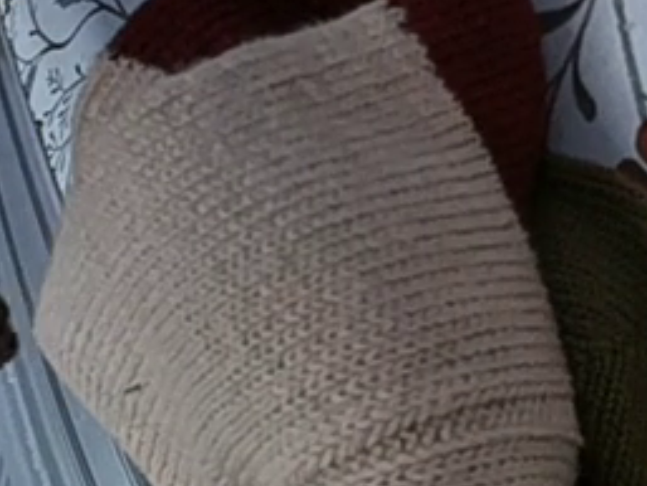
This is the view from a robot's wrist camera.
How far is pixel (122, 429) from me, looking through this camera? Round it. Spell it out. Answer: four inches
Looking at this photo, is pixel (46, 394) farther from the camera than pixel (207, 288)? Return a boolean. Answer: true
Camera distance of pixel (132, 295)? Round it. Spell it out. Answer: four inches
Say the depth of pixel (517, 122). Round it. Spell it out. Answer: four inches
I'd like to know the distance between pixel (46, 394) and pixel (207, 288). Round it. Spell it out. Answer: eight inches
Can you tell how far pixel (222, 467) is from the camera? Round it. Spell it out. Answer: four inches
